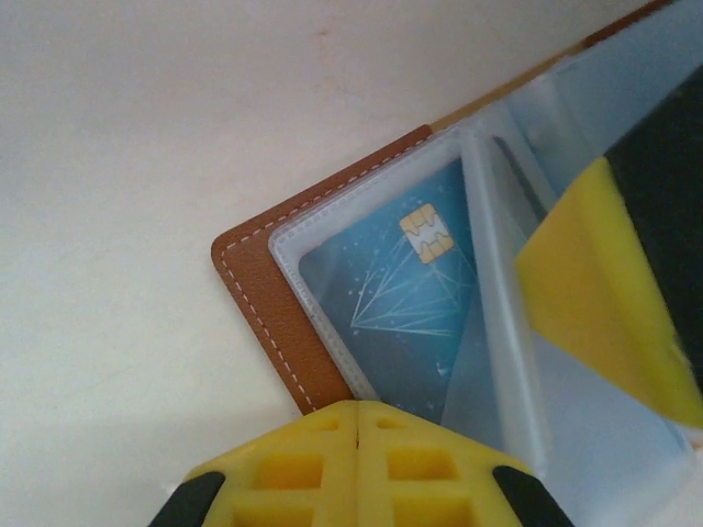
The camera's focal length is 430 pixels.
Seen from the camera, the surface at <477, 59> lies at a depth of 0.104 meters.
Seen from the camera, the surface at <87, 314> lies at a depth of 0.096 meters.
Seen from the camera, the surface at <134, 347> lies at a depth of 0.098 meters.
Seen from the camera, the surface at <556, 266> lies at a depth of 0.069 meters.
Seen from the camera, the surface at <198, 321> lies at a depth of 0.099 meters.
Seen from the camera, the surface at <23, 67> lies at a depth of 0.094 meters.
